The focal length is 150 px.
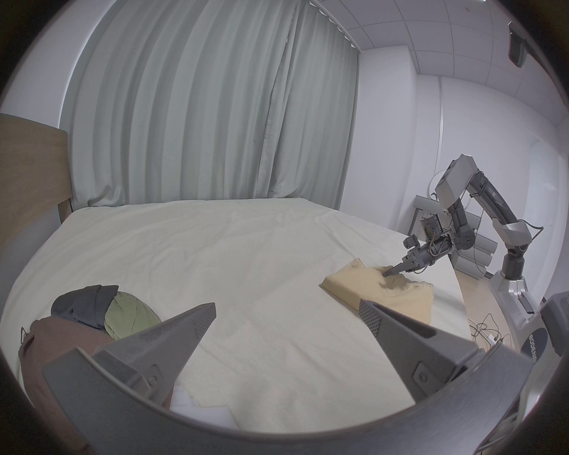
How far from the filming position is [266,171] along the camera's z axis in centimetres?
130.2

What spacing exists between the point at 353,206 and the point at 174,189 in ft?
7.066

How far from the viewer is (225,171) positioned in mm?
1082

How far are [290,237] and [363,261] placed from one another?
0.944ft

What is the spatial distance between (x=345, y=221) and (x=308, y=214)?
261mm

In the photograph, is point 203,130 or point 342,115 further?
point 342,115

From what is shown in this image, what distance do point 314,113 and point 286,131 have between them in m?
0.448

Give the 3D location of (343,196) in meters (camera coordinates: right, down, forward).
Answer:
(0.879, -0.471, 2.183)

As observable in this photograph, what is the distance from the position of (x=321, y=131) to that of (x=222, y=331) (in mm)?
1868

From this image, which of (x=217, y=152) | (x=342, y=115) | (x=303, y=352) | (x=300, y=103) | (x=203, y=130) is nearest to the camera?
(x=303, y=352)

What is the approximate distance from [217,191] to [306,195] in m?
1.039

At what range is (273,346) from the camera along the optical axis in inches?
8.02

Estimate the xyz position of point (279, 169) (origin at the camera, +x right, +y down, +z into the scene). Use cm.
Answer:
(-4.6, -55.6, 140.8)

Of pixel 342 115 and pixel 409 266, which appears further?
pixel 342 115

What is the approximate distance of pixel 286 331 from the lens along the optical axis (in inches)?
9.19

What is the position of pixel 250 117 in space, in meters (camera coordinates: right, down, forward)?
(-0.267, -0.865, 1.030)

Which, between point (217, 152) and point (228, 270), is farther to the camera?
point (217, 152)

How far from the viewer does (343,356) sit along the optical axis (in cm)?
19.4

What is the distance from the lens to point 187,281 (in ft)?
0.964

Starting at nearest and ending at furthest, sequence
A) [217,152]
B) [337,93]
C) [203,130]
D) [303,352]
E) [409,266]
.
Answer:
[303,352], [409,266], [203,130], [217,152], [337,93]

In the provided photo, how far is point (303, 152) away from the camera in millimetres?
1480

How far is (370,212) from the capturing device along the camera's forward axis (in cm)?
202.6

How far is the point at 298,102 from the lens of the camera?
1198 millimetres
